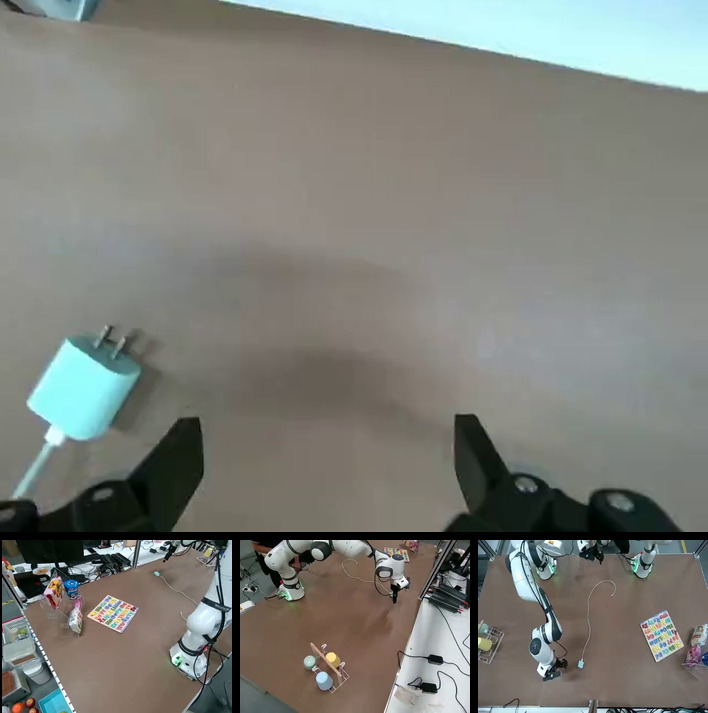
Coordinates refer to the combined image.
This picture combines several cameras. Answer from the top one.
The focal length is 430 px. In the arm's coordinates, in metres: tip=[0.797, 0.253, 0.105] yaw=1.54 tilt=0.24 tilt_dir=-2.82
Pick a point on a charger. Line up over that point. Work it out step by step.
Charger: pixel (83, 386)
Where the gripper would land: (355, 378)
Offset right in the image: about -0.150 m
Offset up in the image: about -0.002 m
Image right, in the arm's axes = (cos(yaw), sin(yaw)) = (cos(1.54), sin(1.54)) = (0.031, 1.000)
Image up, in the arm's axes = (-sin(yaw), cos(yaw)) = (-1.000, 0.031)
Move = offset right * image right + offset up * image up = -0.150 * (0.031, 1.000) + (-0.002) * (-1.000, 0.031) = (-0.003, -0.150) m
Goal = tip + move = (0.797, 0.253) + (-0.003, -0.150) = (0.794, 0.103) m
Length of the move = sqrt((-0.003)^2 + (-0.150)^2) = 0.150 m
Already lined up (within 0.02 m)? 0.150 >= 0.02, so no
